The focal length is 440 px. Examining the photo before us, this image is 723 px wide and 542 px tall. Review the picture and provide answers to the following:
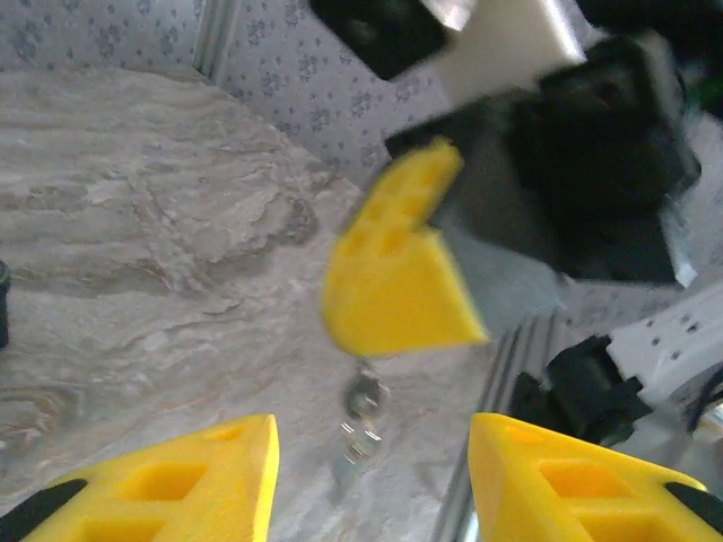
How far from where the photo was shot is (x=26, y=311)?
0.35m

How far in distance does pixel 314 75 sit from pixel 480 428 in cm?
76.6

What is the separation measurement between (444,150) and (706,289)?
1.171 ft

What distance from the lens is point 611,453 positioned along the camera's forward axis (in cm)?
7.2

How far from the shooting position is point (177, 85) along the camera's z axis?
2.336 feet

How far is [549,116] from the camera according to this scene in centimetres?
11.2

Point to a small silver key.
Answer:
[363, 408]

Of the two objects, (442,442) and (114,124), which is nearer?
(442,442)

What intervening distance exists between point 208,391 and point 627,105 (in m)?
0.36

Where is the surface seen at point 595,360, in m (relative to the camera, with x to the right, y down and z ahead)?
(0.212, 0.080, 0.395)

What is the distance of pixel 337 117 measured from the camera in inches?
30.09

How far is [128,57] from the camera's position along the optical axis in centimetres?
69.2

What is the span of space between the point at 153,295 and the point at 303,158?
38.9 centimetres

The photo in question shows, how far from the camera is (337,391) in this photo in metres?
0.43

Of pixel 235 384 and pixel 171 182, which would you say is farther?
pixel 171 182

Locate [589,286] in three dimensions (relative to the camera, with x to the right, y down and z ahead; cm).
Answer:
(36.0, 2.4, 68.8)

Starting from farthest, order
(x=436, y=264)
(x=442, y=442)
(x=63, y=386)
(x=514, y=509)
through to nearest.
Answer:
(x=442, y=442), (x=63, y=386), (x=436, y=264), (x=514, y=509)

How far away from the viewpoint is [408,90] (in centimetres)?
69.0
